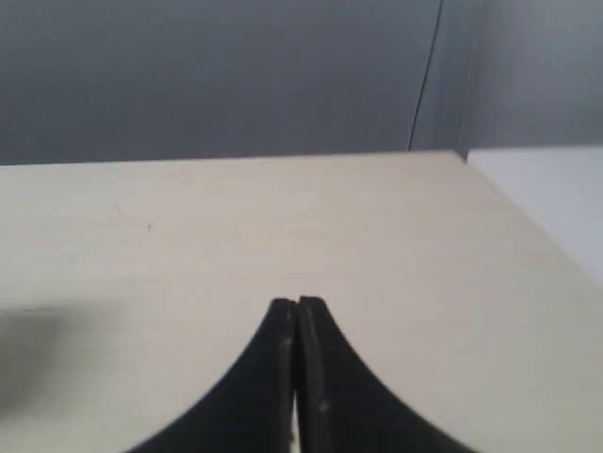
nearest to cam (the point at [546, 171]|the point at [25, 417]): the point at [25, 417]
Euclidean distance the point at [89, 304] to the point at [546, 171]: 0.65 m
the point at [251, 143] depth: 1.00 m
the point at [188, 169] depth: 0.65 m
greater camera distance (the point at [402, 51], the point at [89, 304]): the point at [402, 51]
